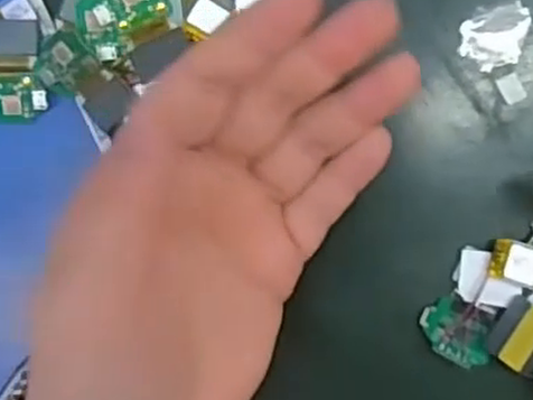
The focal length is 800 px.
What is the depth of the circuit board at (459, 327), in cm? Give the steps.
Edge pixels: (454, 295), (454, 364)
Actual span ~ 2.4 cm
Span in the image = 364 - 295 = 69 px
Depth = focal length * actual span / span in the image = 800 * 2.4 / 69 = 27.8 cm
